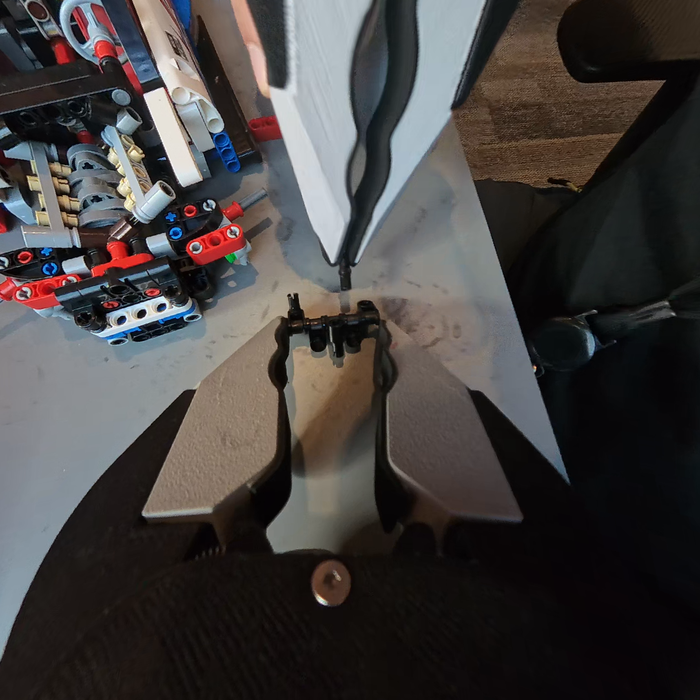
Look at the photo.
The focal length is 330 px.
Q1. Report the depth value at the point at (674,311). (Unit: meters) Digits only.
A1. 0.156

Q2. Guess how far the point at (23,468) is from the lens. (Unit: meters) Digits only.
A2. 0.126

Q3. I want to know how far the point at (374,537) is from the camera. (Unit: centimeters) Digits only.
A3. 13.6

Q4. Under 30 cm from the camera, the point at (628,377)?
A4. Yes

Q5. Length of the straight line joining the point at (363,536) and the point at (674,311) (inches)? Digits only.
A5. 6.7

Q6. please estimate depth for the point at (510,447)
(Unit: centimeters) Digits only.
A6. 7.8

